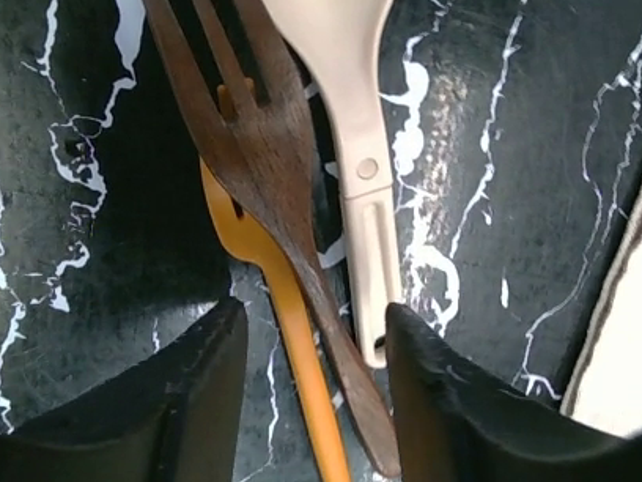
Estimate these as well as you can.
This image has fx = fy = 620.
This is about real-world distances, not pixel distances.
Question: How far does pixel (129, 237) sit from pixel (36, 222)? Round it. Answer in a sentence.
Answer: A straight line from pixel (36, 222) to pixel (129, 237) would be 2 cm long.

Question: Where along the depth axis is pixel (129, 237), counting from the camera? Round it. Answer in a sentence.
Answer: The distance from the camera to pixel (129, 237) comes out to 14 cm.

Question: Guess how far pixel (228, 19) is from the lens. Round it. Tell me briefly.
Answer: Pixel (228, 19) lies at roughly 13 cm from the camera.

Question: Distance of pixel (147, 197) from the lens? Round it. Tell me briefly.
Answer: The distance between the lens and pixel (147, 197) is 14 cm.

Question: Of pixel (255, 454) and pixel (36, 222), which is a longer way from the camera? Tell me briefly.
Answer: For pixel (255, 454) versus pixel (36, 222), the deeper object is pixel (255, 454).

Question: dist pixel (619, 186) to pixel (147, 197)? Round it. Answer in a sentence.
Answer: The actual distance between pixel (619, 186) and pixel (147, 197) is close to 14 cm.

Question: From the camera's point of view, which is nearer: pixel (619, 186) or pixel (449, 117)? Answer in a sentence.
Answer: Between pixel (449, 117) and pixel (619, 186), the nearer to the camera turns out to be pixel (449, 117).

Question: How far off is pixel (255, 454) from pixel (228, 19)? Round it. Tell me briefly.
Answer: Going straight from pixel (228, 19) to pixel (255, 454) covers 12 cm.

